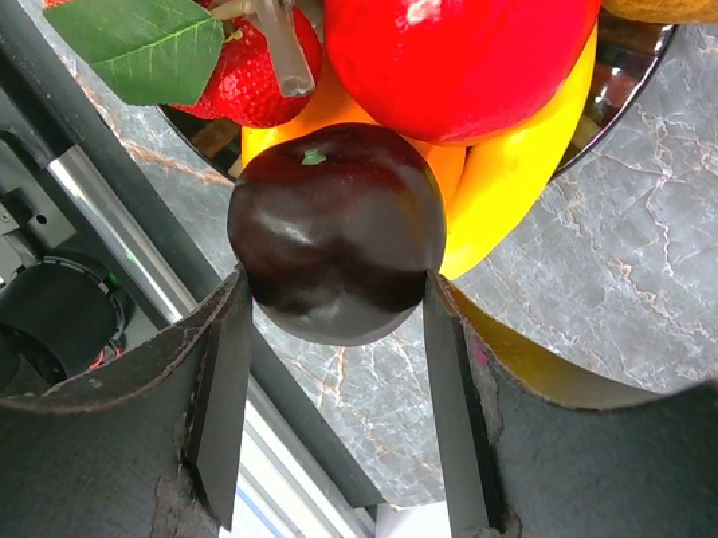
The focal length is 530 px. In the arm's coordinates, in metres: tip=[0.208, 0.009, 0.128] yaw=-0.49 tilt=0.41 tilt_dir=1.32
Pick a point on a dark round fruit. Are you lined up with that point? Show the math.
Dark round fruit: pixel (336, 230)
Where the gripper would land: (339, 290)
Error right in the picture ≈ 0.001 m
Error up in the picture ≈ 0.024 m
Picture right, in the arm's axes = (cos(yaw), sin(yaw)) = (cos(-0.49), sin(-0.49)) = (0.882, -0.471)
Picture up, in the arm's axes = (-sin(yaw), cos(yaw)) = (0.471, 0.882)
Move = error right × picture right + error up × picture up = 0.001 × (0.882, -0.471) + 0.024 × (0.471, 0.882) = (0.012, 0.021) m
Goal = tip + move = (0.208, 0.009) + (0.012, 0.021) = (0.220, 0.030) m
Length of the move = √(0.012² + 0.021²) = 0.024 m
Lined up (within 0.02 m)? 0.024 ≥ 0.02, so no
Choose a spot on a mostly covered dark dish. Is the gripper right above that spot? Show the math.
Mostly covered dark dish: pixel (619, 70)
Where the gripper would land: (339, 290)
Error right in the picture ≈ 0.099 m
Error up in the picture ≈ 0.045 m
Picture right, in the arm's axes = (cos(yaw), sin(yaw)) = (cos(-0.49), sin(-0.49)) = (0.882, -0.471)
Picture up, in the arm's axes = (-sin(yaw), cos(yaw)) = (0.471, 0.882)
Move = error right × picture right + error up × picture up = 0.099 × (0.882, -0.471) + 0.045 × (0.471, 0.882) = (0.109, -0.007) m
Goal = tip + move = (0.208, 0.009) + (0.109, -0.007) = (0.317, 0.002) m
Length of the move = √(0.109² + (-0.007)²) = 0.109 m
Lined up (within 0.02 m)? 0.109 ≥ 0.02, so no
